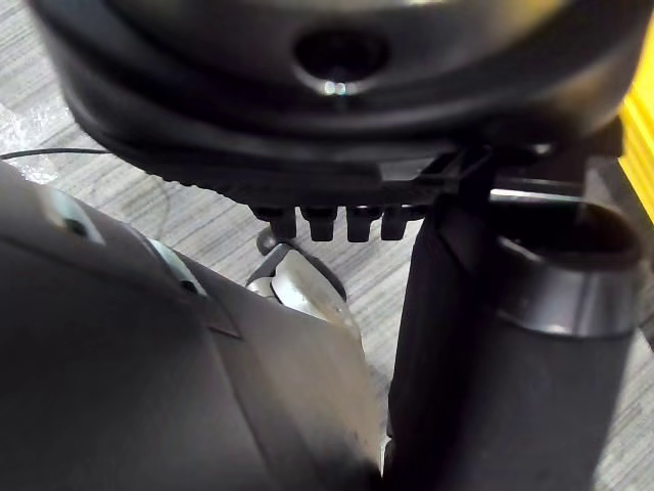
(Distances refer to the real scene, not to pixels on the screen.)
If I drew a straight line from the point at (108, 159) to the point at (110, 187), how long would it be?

0.049 m.

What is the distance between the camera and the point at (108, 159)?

0.528 m.

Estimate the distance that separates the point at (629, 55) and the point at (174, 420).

0.085 m.

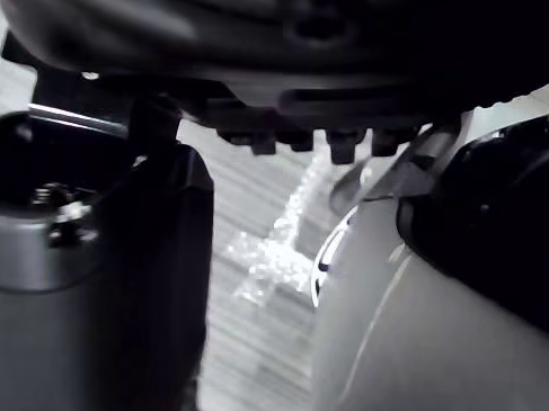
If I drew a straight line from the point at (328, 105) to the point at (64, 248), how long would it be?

0.048 m.

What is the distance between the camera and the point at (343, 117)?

0.067 m.

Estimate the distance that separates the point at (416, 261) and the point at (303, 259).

0.475 m.

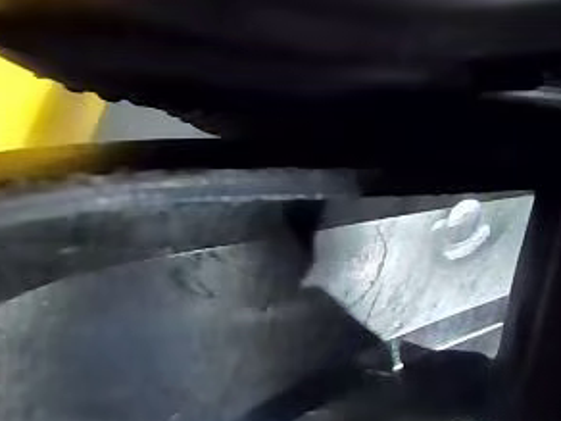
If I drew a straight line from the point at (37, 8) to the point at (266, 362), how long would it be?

0.049 m.

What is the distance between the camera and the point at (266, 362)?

0.081 m.

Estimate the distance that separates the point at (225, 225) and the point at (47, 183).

0.019 m.

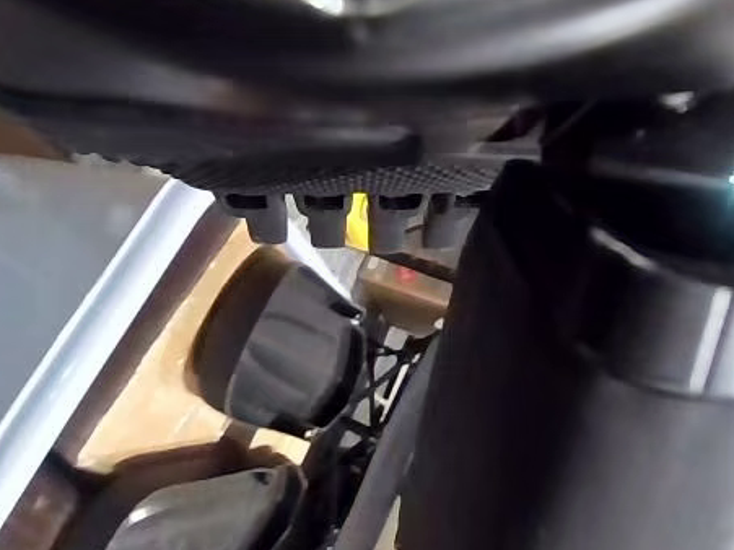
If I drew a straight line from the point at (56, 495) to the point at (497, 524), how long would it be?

0.396 m.

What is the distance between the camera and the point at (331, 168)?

0.071 m.

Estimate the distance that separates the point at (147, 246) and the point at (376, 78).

0.330 m.

